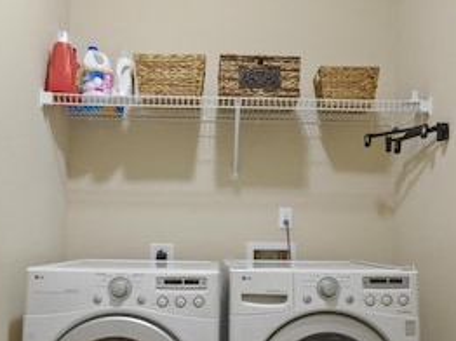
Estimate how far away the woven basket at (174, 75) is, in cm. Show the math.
Endpoints: (134, 74), (205, 75)
True size: about 30.8 cm
Apparent size = sqrt((205 - 134)^2 + (75 - 74)^2) = 71 px
Focal length: about 480 px
Depth = focal length * true size / apparent size = 480 * 30.8 / 71 = 208.2 cm
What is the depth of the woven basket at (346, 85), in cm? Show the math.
Endpoints: (312, 81), (378, 82)
True size: about 28.9 cm
Apparent size = sqrt((378 - 312)^2 + (82 - 81)^2) = 66 px
Depth = focal length * true size / apparent size = 480 * 28.9 / 66 = 210.2 cm
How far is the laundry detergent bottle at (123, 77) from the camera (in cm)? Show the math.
Endpoints: (126, 52), (124, 97)
True size: about 20.0 cm
Apparent size = sqrt((126 - 124)^2 + (97 - 52)^2) = 45 px
Depth = focal length * true size / apparent size = 480 * 20.0 / 45 = 213.3 cm
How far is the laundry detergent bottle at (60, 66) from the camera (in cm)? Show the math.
Endpoints: (65, 30), (61, 94)
True size: about 26.7 cm
Apparent size = sqrt((65 - 61)^2 + (94 - 30)^2) = 64 px
Depth = focal length * true size / apparent size = 480 * 26.7 / 64 = 200.2 cm
